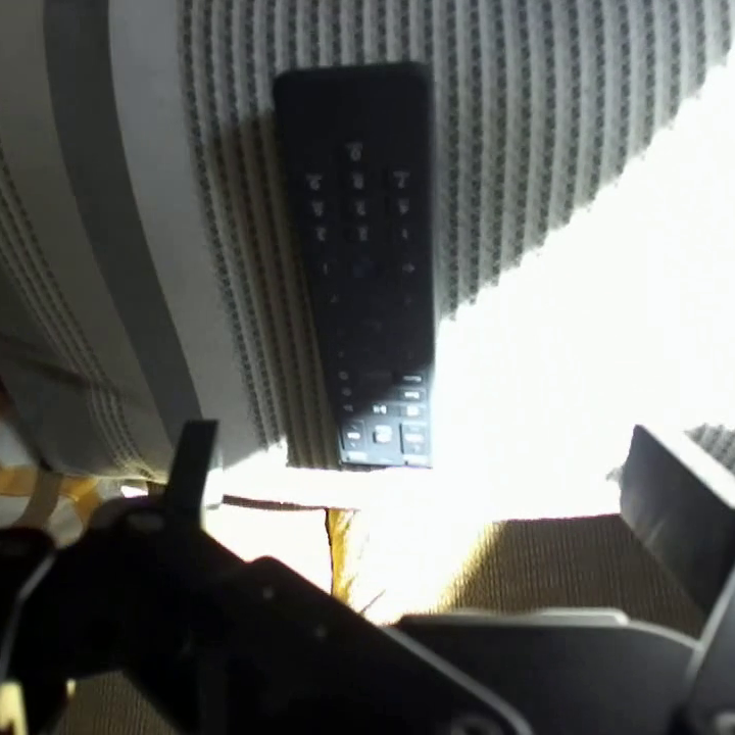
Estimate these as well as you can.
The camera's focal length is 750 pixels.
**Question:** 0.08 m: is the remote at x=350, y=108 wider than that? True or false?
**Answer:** False.

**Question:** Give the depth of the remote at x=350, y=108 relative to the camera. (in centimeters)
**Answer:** 21.0 cm.

